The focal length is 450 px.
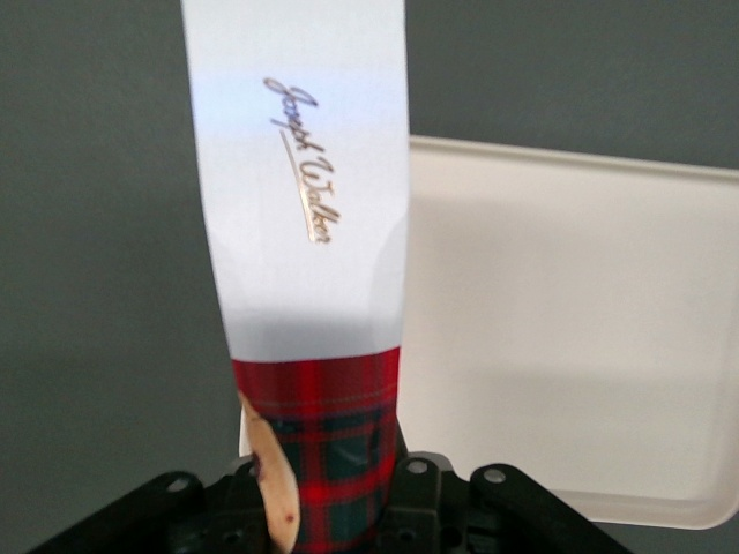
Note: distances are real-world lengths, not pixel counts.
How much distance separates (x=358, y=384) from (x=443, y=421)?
0.933 ft

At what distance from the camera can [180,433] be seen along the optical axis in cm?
34.8

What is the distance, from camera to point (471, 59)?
0.32 meters

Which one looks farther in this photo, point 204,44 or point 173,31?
point 173,31

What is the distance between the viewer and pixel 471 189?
0.33 metres

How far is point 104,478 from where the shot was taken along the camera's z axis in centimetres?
35.1

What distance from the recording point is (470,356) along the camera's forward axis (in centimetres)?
34.4

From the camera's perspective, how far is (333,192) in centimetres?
8.0

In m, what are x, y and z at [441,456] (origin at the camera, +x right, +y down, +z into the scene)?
(0.020, 0.050, 0.128)

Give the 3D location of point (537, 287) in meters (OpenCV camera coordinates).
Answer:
(0.125, 0.004, 0.339)

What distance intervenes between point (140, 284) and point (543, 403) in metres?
0.32

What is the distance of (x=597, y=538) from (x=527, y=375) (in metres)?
0.27

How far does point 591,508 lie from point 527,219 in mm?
238

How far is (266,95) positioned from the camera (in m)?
0.08

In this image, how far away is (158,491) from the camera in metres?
0.11

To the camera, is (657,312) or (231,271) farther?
(657,312)

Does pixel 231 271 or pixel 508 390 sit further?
pixel 508 390
